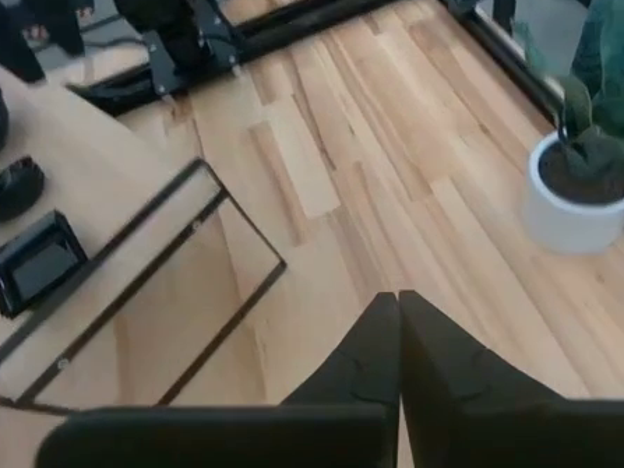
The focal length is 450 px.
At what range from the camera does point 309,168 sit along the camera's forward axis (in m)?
0.542

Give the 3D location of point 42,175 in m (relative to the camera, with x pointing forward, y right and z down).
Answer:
(0.409, -0.229, -0.050)

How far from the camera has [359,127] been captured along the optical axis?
1.820ft

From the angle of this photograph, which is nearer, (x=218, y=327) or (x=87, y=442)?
(x=87, y=442)

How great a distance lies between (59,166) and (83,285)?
0.136 meters

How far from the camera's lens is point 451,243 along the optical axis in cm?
44.2

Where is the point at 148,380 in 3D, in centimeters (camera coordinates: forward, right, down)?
(45.5, -15.7, 14.2)

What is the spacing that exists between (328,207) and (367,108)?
15.3 cm

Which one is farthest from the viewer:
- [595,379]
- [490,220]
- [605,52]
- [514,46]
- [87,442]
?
[514,46]

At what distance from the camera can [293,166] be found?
54.9 centimetres

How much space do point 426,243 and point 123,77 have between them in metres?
0.531

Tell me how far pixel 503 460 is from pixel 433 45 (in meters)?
0.635

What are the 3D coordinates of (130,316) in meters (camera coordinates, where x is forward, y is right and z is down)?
(0.500, -0.191, 0.087)

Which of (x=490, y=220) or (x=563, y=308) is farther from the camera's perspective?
(x=490, y=220)

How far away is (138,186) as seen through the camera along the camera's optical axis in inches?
15.07

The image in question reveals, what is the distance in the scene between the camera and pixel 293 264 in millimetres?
479

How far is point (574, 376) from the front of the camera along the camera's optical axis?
35.2 centimetres

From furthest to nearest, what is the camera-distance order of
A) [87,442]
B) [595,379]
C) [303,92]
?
[303,92]
[595,379]
[87,442]

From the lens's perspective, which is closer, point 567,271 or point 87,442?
point 87,442

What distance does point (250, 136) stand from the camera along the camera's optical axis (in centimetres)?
59.6

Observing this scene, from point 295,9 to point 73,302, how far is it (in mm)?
547

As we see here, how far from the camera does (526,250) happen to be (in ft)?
1.368
